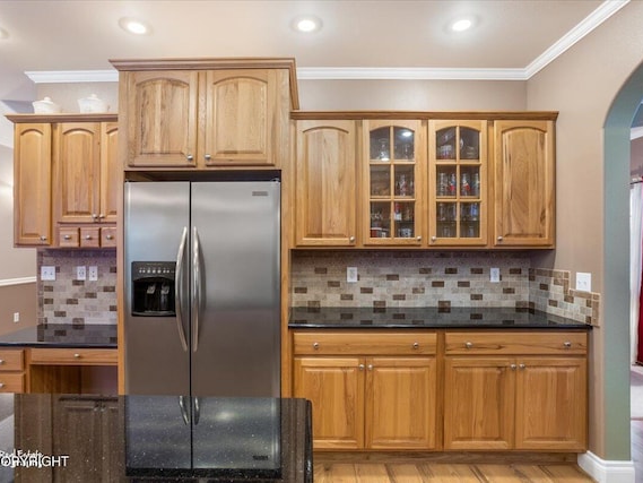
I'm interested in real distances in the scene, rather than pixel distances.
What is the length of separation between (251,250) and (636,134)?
4.67 meters

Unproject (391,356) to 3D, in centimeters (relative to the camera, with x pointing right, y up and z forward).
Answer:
(43, -71, 217)

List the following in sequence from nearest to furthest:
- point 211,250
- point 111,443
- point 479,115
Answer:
point 111,443, point 211,250, point 479,115

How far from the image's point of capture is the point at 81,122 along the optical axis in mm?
2367

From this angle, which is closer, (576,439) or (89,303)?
(576,439)

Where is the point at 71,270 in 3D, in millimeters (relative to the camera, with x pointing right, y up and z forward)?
(-1972, -232, 2647)

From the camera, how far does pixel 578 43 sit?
2321mm

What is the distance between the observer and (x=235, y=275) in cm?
204

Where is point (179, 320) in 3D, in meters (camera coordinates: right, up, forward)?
(-0.84, -0.47, 2.00)

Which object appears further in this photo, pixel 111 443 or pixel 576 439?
pixel 576 439

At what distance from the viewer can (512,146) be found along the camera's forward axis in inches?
98.5

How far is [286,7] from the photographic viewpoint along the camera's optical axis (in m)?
2.01

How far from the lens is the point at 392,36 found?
7.61ft

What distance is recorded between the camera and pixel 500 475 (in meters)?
2.16

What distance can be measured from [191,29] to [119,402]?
7.30 ft

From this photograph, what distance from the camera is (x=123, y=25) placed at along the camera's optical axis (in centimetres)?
215

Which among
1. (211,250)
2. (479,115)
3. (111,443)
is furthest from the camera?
(479,115)

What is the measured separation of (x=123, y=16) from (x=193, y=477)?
8.18 ft

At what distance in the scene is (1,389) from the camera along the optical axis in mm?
2060

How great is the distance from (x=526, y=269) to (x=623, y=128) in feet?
3.72

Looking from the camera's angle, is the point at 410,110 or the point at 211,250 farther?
the point at 410,110

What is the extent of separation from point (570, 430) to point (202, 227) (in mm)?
2552

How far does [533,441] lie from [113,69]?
3.94 m
